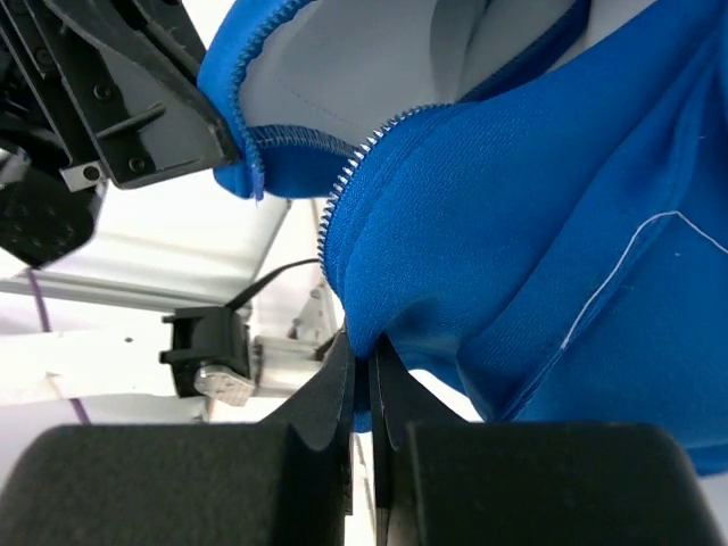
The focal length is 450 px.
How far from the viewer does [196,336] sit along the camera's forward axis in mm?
429

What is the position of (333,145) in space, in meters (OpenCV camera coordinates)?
(-0.015, -0.051, 0.172)

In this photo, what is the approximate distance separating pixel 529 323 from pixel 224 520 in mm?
121

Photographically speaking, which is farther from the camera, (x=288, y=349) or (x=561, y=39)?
(x=288, y=349)

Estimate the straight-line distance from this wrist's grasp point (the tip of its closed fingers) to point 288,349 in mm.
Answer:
351

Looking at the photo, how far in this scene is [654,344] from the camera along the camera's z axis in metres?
0.15

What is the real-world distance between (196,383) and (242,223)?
436 millimetres

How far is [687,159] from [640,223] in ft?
0.09

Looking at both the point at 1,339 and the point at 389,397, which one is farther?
the point at 1,339

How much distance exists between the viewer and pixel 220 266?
86.0cm

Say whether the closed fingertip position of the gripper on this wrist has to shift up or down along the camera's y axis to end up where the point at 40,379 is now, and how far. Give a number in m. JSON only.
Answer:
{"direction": "down", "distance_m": 0.066}

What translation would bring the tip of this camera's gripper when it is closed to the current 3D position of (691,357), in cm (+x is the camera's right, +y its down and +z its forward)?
(11.3, 0.6, 0.4)

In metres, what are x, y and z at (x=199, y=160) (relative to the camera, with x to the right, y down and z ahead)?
(-0.060, -0.041, 0.154)

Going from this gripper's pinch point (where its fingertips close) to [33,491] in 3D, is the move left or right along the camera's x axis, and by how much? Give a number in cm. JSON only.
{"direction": "left", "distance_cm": 2.1}

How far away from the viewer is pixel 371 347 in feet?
0.40

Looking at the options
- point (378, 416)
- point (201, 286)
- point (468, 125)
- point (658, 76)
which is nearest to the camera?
point (378, 416)

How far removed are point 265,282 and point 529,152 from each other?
403 millimetres

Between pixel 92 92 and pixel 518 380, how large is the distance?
19.6 cm

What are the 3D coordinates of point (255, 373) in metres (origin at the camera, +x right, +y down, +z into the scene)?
(-0.120, 0.097, 0.458)

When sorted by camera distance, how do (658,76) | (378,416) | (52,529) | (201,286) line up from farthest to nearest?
(201,286)
(658,76)
(378,416)
(52,529)

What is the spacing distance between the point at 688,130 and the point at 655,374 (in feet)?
0.28

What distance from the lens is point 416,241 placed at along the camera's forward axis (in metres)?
0.12

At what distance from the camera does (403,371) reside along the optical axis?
0.11 metres

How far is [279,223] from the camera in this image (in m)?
0.79

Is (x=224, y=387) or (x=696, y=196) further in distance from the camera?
(x=224, y=387)

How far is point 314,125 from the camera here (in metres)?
0.17

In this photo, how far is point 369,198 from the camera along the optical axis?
0.11 m
